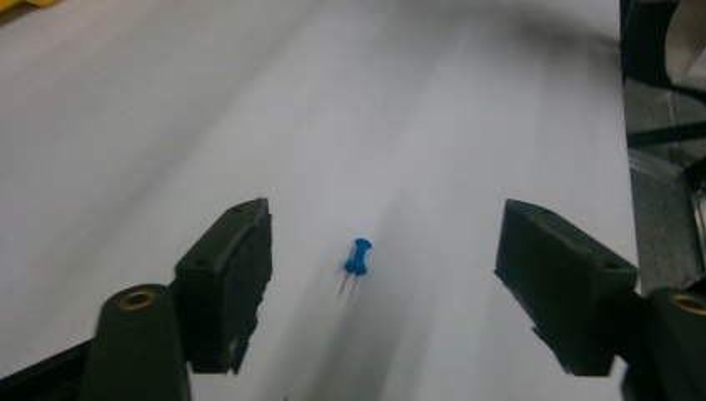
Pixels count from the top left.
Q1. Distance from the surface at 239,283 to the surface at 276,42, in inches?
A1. 6.7

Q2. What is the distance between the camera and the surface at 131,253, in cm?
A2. 13.1

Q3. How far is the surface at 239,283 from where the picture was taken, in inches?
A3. 2.9

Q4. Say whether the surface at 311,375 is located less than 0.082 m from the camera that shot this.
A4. no

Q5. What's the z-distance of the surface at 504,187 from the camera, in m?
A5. 0.180

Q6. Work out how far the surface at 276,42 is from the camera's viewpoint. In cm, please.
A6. 20.6

